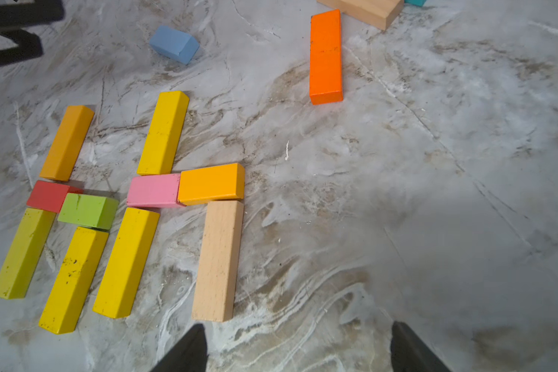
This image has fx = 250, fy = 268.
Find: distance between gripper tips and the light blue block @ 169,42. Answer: The Euclidean distance from the gripper fingertips to the light blue block @ 169,42 is 33.6 cm.
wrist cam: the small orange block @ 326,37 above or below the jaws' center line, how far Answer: The tool-frame vertical offset from the gripper line to the small orange block @ 326,37 comes out to 10.5 cm up.
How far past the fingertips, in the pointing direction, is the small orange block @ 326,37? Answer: To be level with the small orange block @ 326,37, the gripper must still advance 21.0 cm.
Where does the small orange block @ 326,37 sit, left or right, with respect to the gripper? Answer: To bring the tool in line with the small orange block @ 326,37, nudge it right.
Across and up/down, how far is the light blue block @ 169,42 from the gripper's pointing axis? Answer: To line the gripper up with the light blue block @ 169,42 in its own frame, it should move 15.8 cm left and 10.5 cm up.
